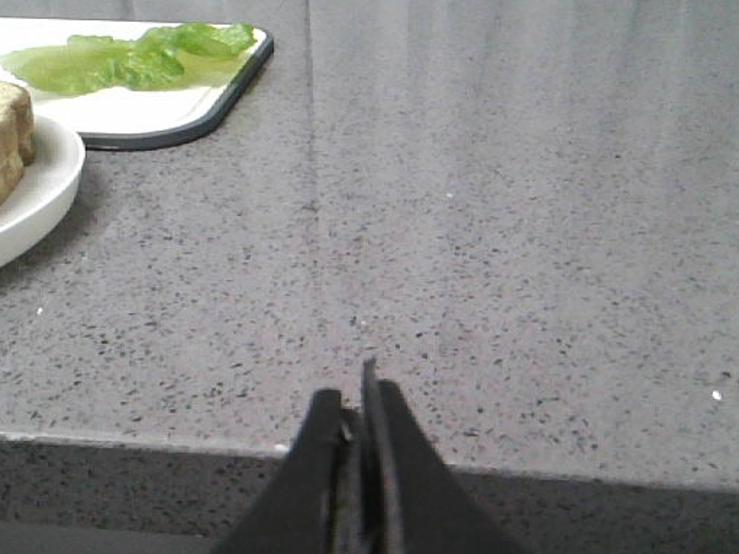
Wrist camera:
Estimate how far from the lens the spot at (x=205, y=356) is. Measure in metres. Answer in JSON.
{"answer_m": 0.234}
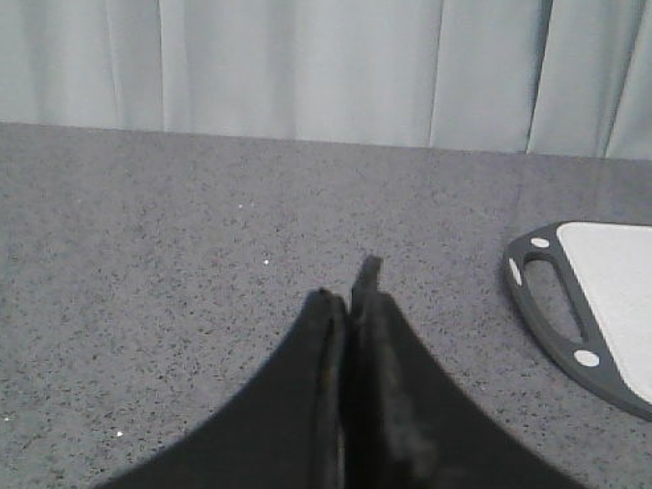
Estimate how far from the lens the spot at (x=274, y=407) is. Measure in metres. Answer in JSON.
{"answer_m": 0.077}
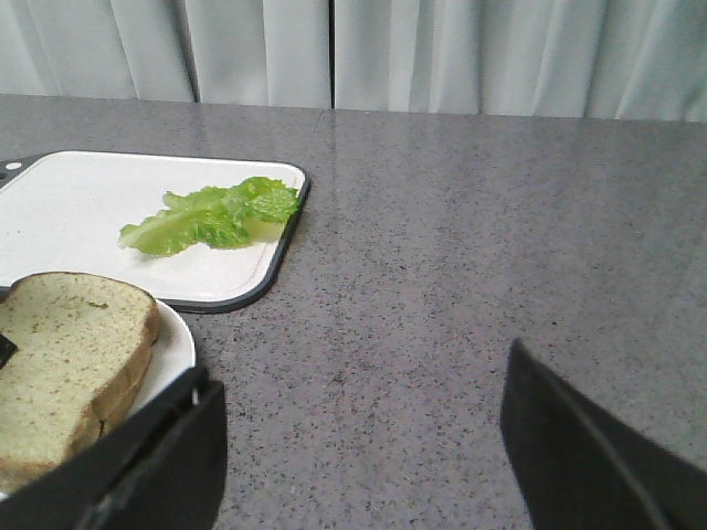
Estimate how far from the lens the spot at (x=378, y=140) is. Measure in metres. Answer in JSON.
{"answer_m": 0.675}
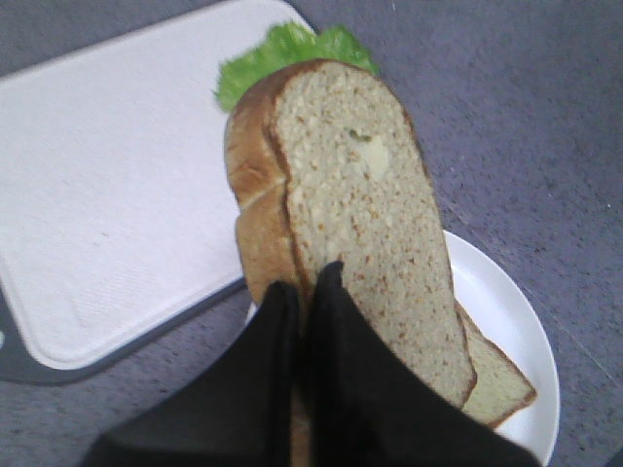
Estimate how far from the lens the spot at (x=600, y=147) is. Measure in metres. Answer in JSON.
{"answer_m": 0.403}
